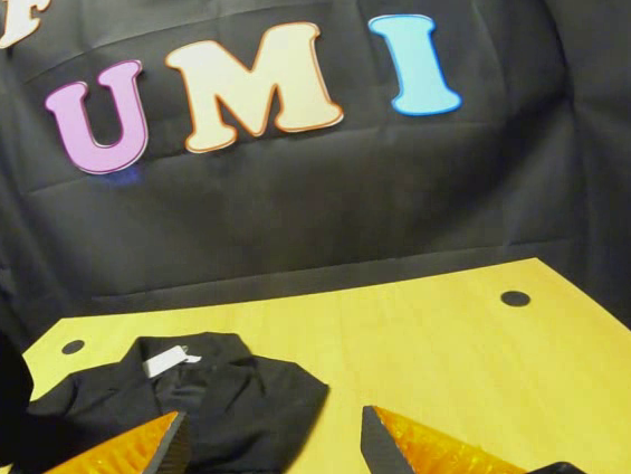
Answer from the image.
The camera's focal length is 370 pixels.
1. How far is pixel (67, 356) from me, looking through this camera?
Approx. 21.9 inches.
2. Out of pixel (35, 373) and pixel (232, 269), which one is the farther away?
Pixel (232, 269).
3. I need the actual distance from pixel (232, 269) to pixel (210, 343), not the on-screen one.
Approx. 14.2 inches.
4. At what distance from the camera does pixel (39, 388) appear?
Approx. 17.6 inches.
